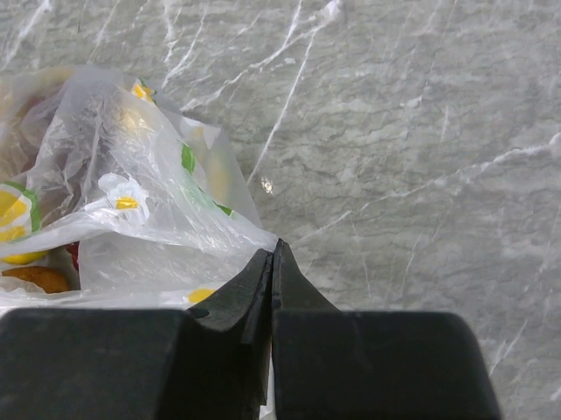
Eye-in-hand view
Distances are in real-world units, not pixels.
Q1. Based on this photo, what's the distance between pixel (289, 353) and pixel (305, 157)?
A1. Around 253 millimetres.

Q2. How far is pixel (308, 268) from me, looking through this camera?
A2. 272 millimetres or so.

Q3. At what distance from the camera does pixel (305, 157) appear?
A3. Approximately 278 millimetres.

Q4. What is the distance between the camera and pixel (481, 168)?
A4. The camera is 260 millimetres from pixel (481, 168).

